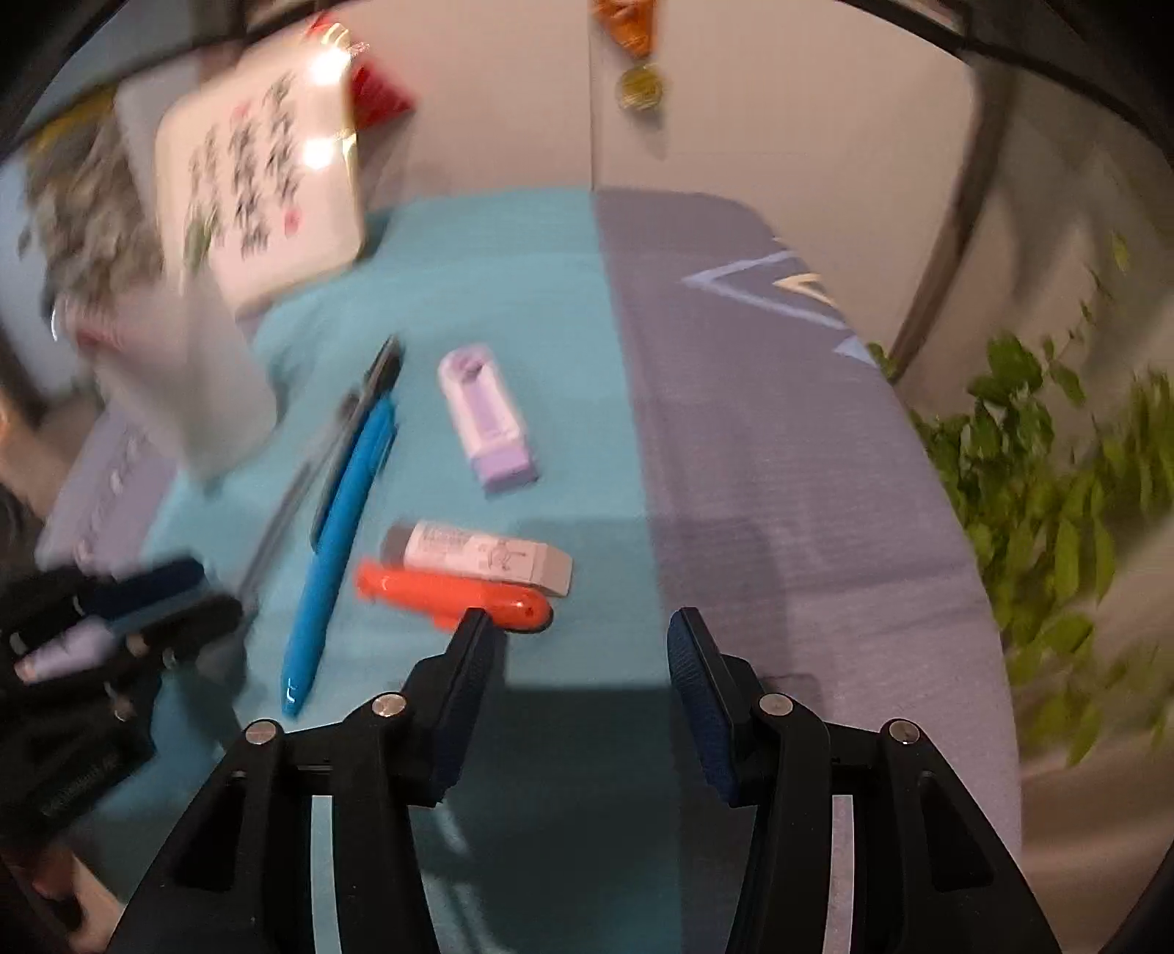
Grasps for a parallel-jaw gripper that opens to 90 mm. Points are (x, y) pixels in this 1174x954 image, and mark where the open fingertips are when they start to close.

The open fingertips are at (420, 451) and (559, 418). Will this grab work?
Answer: Yes

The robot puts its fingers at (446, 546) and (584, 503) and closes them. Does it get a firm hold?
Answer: No

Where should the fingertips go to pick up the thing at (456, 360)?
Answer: [[432, 436], [534, 400]]

